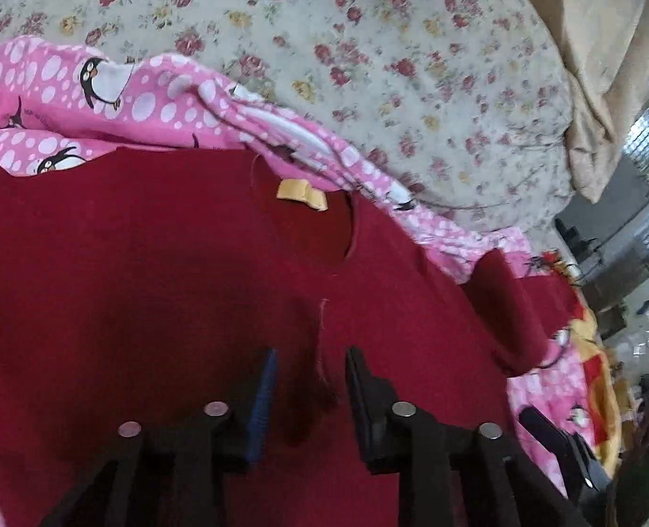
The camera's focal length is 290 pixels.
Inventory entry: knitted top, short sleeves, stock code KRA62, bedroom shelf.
**Question:** What is the depth value of point [149, 77], in cm? Format: JSON
**Answer:** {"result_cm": 15.3}

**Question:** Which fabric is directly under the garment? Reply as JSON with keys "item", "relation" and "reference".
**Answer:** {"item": "penguin-print fabric", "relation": "under", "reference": "garment"}

**Question:** Determine whether point [263, 371] is located at a distance greater than 20 cm from the camera. Format: JSON
**Answer:** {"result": false}

**Question:** Need the farther of point [404, 168] and the dark red sweater near [124, 270] from the camera. Format: JSON
**Answer:** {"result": "point [404, 168]"}

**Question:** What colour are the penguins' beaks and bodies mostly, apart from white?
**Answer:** Mostly black

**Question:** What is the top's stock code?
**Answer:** The top's stock code is KRA62.

**Question:** Compute the depth of the yellow label near [300, 194] in camera coordinates. Use cm. Format: JSON
**Answer:** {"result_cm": 24.0}

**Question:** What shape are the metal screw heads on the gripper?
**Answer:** The metal screw heads are round.

